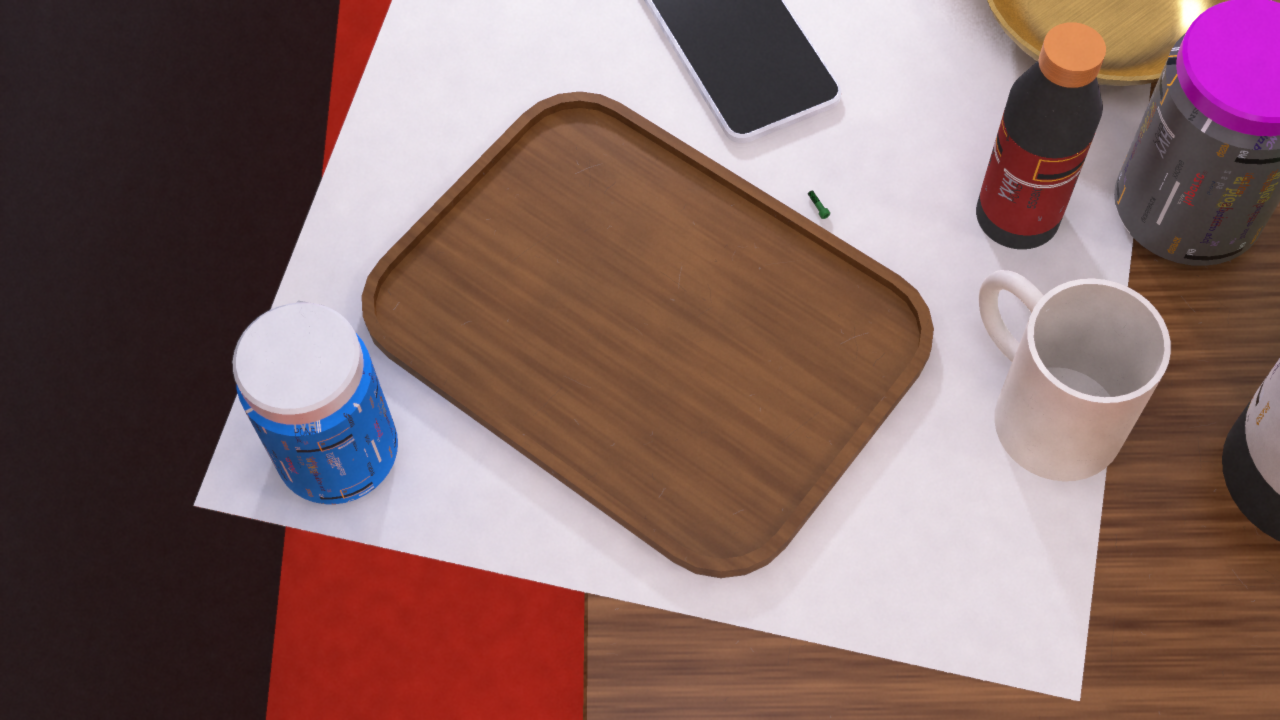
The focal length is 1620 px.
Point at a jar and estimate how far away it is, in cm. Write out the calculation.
Location: (315, 402)
Opposite edges: (257, 432), (375, 373)
Apparent size = √((375 - 257)² + (432 - 373)²) = 132 px
Actual size ≈ 6.2 cm
Depth = focal length × actual size / apparent size = 1620 × 6.2 / 132 = 76.1 cm
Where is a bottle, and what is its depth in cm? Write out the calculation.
Location: (1043, 140)
Opposite edges: (1001, 119), (1087, 151)
Apparent size = √((1087 - 1001)² + (151 - 119)²) = 92 px
Actual size ≈ 4.7 cm
Depth = focal length × actual size / apparent size = 1620 × 4.7 / 92 = 82.8 cm
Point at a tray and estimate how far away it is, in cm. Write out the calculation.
Location: (650, 330)
Opposite edges: (456, 182), (850, 464)
Apparent size = √((850 - 456)² + (464 - 182)²) = 485 px
Actual size ≈ 27.9 cm
Depth = focal length × actual size / apparent size = 1620 × 27.9 / 485 = 93.2 cm
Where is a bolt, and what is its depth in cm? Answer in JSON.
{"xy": [819, 205], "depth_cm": 92.4}
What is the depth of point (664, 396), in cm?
87.2
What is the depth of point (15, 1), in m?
1.004
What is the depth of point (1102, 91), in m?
0.963
